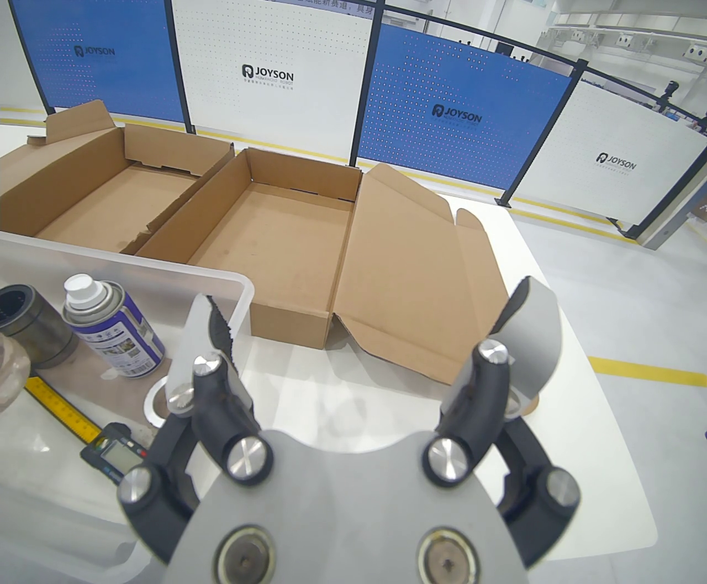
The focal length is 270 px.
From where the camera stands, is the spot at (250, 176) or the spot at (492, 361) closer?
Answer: the spot at (492, 361)
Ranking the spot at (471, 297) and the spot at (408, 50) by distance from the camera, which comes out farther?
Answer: the spot at (408, 50)
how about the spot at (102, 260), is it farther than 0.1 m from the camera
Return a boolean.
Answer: true
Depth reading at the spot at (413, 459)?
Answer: 0.06 m
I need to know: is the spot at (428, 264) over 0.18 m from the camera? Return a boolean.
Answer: true
